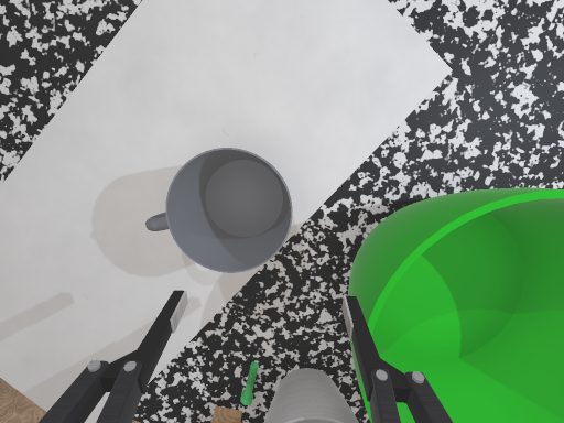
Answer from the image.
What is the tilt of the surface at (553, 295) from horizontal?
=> 76°.
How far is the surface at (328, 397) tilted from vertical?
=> 14°.
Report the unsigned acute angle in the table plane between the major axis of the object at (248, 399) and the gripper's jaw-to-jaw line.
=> 79°.
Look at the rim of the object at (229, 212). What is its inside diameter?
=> 8.3cm.
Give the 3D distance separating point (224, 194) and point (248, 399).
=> 20.7cm.
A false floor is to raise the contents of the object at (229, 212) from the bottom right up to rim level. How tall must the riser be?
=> 7.2cm.
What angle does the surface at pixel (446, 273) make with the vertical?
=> 90°.
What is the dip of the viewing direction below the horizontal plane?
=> 80°.
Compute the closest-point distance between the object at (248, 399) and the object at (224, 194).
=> 12.6cm.
